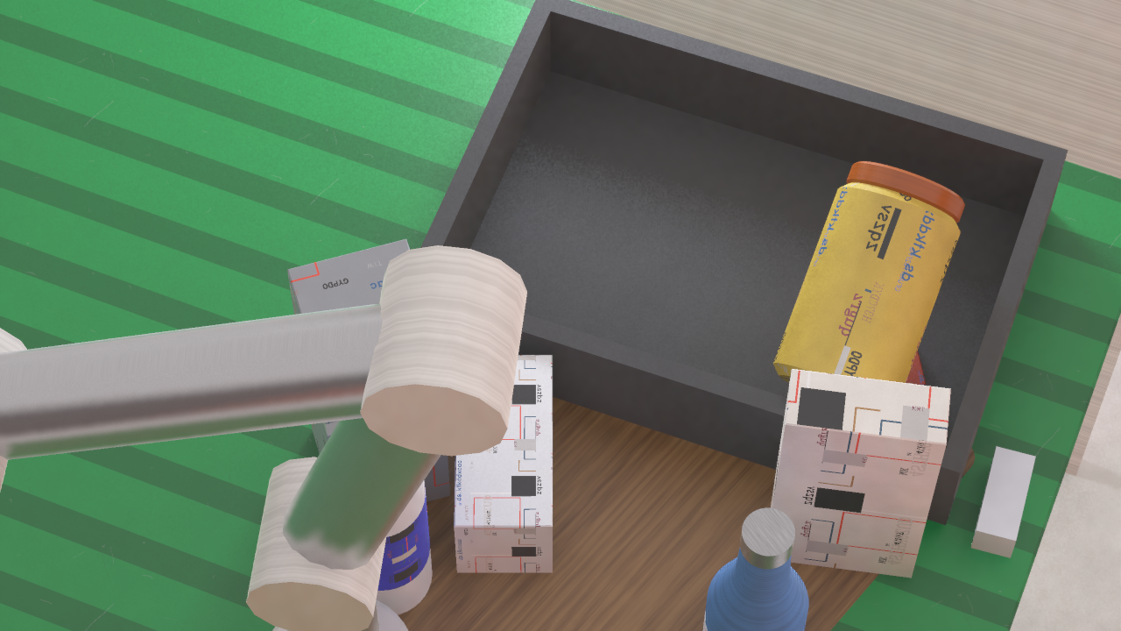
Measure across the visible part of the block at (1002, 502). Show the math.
Real size ~ 6.8 cm
Endpoints: (991, 552), (1015, 452)
Size in pixels = sqrt((1015 - 991)**2 + (552 - 452)**2) = 103 px
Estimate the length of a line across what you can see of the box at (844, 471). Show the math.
Real size ~ 9.6 cm
Endpoints: (777, 463), (936, 484)
Size in pixels = sqrt((936 - 777)**2 + (484 - 463)**2) = 160 px
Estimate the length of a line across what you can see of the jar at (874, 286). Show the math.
Real size ~ 8.3 cm
Endpoints: (810, 262), (932, 308)
Size in pixels = sqrt((932 - 810)**2 + (308 - 262)**2) = 130 px
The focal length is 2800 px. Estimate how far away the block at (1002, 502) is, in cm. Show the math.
Depth = focal length * real size / size in pixels = 2800 * 6.8 / 103 = 184.9 cm
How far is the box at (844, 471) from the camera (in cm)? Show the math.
Depth = focal length * real size / size in pixels = 2800 * 9.6 / 160 = 168.0 cm
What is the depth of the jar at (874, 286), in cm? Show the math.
Depth = focal length * real size / size in pixels = 2800 * 8.3 / 130 = 178.8 cm
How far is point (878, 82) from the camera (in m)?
2.26
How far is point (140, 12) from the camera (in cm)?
203.4
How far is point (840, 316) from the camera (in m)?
1.77
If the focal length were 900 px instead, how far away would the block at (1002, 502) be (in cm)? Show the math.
Depth = focal length * real size / size in pixels = 900 * 6.8 / 103 = 59.4 cm
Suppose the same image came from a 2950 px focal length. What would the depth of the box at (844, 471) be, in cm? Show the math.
Depth = focal length * real size / size in pixels = 2950 * 9.6 / 160 = 177.0 cm
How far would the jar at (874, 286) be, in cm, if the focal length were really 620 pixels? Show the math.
Depth = focal length * real size / size in pixels = 620 * 8.3 / 130 = 39.6 cm
